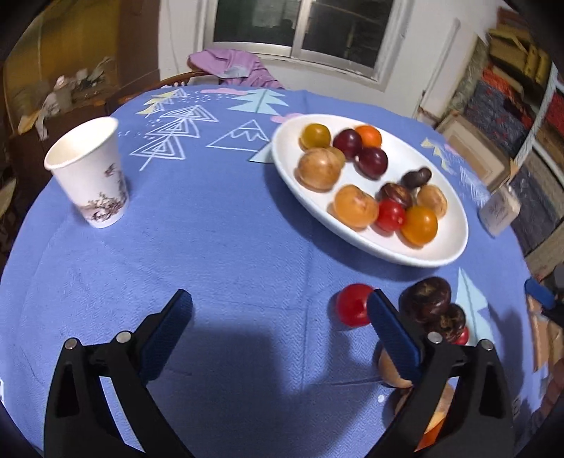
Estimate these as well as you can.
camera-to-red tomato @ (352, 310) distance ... 0.13 m.
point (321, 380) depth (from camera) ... 0.12 m.
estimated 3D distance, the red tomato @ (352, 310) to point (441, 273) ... 0.14 m.
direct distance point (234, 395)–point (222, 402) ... 0.01 m.
